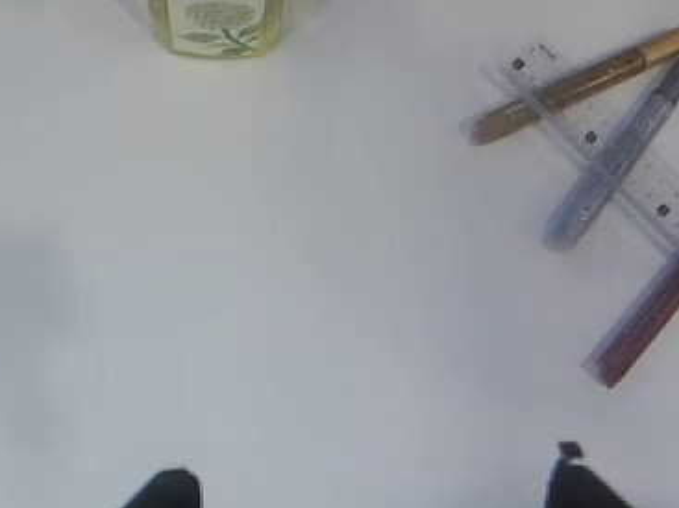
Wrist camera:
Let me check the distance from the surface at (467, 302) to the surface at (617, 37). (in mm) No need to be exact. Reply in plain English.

162 mm or so.

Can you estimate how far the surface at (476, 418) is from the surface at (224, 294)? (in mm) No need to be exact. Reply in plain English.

Just about 129 mm.

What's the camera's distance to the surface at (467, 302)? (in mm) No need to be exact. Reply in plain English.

Roughly 428 mm.

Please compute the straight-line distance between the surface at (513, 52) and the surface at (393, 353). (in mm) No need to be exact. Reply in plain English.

165 mm

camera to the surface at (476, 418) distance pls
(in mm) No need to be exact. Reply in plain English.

The surface at (476, 418) sits about 417 mm away.

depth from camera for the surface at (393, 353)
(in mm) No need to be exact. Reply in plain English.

The depth is 417 mm.

